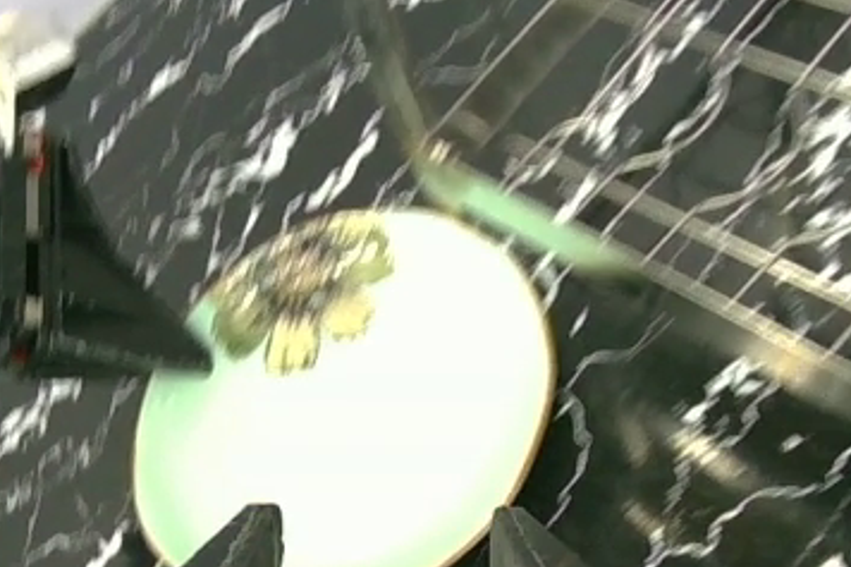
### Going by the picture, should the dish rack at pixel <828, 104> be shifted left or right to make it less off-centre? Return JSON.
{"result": "left"}

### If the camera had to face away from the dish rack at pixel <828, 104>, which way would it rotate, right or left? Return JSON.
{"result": "left"}

